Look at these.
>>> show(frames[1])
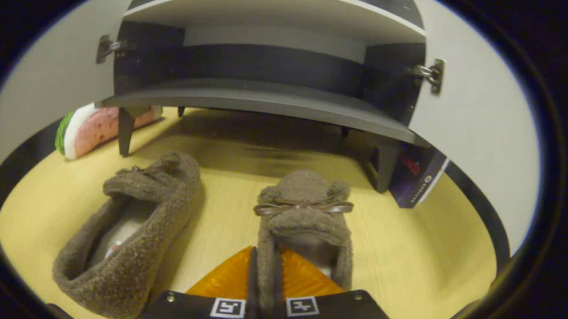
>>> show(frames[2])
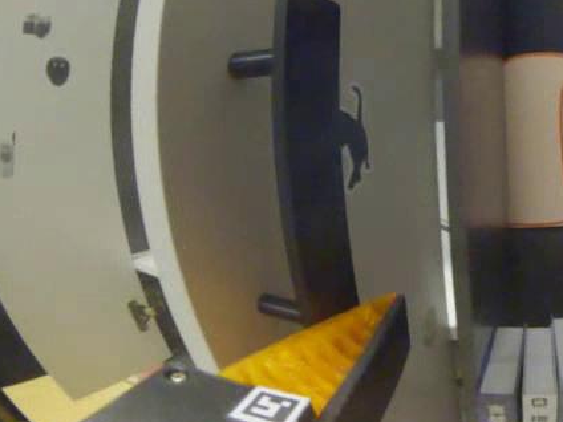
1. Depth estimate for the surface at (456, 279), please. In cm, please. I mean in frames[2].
~34.3cm
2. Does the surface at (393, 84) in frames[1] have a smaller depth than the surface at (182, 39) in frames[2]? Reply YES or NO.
NO
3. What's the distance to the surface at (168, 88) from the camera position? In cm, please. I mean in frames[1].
~24.3cm
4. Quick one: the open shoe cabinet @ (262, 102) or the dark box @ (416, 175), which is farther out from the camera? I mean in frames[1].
The dark box
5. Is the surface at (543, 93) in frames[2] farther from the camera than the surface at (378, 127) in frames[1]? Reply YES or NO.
YES
